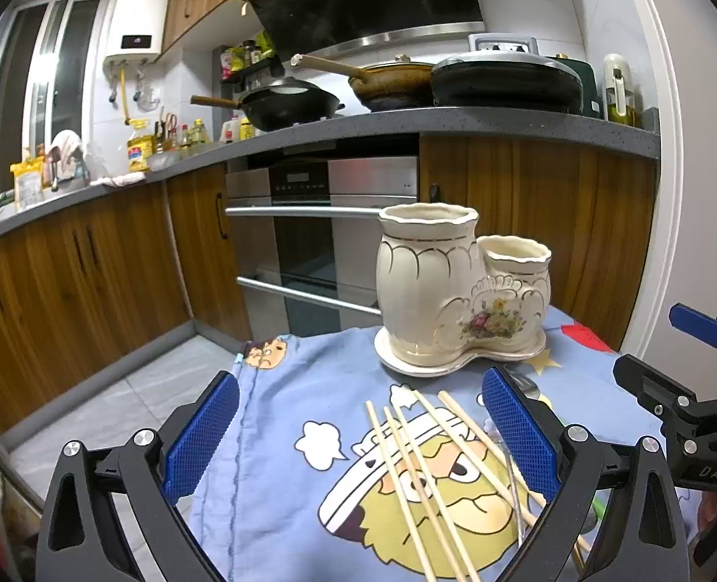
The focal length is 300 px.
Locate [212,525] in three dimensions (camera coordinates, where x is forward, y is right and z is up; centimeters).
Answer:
(13.4, -9.5, -15.2)

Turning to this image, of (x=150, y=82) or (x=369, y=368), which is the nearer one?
(x=369, y=368)

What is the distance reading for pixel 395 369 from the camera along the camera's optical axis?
0.266m

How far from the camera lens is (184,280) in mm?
1185

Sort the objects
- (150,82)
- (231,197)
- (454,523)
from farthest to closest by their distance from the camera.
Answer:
(150,82), (231,197), (454,523)

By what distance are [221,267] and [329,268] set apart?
1.564 feet

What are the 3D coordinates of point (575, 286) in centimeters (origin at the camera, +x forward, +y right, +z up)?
(43.3, 37.9, 0.6)

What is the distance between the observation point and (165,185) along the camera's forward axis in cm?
101.1

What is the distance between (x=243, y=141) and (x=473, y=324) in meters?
0.711

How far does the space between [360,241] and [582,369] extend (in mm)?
493

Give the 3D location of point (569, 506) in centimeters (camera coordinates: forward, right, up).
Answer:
(4.0, 4.4, -4.6)

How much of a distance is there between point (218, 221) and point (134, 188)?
0.461 metres

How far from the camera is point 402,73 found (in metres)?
0.604

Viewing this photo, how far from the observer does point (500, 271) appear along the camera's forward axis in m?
0.241

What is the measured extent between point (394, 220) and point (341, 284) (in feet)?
1.637

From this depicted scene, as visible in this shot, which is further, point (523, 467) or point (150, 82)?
point (150, 82)

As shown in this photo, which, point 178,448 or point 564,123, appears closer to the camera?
point 178,448

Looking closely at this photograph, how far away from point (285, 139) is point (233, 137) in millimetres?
965

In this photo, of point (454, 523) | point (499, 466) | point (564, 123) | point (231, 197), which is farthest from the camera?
point (231, 197)

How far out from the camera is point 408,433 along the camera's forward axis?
219mm

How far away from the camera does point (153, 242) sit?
1.030 metres

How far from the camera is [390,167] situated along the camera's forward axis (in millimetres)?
540

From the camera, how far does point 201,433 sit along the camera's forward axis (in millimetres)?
78
